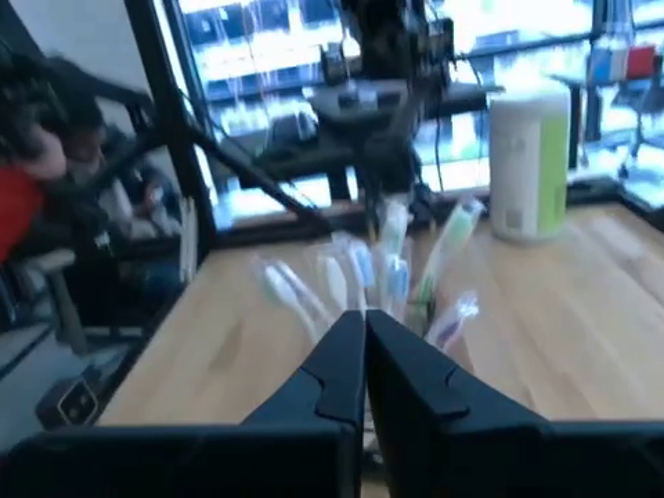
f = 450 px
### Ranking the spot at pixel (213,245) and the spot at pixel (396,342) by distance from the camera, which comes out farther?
spot at pixel (213,245)

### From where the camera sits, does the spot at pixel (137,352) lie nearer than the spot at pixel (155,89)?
yes

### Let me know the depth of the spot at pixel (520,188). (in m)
0.647

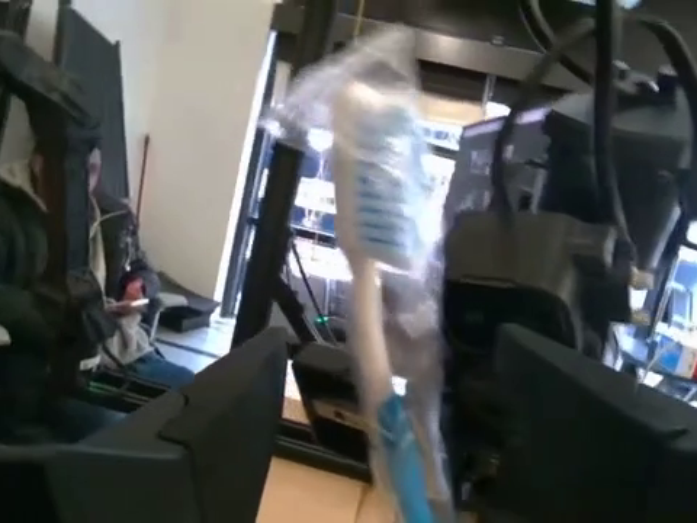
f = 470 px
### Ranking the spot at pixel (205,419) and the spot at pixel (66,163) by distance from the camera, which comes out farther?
spot at pixel (66,163)

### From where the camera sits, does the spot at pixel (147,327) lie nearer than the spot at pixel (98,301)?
no

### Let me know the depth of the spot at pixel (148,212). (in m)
3.587

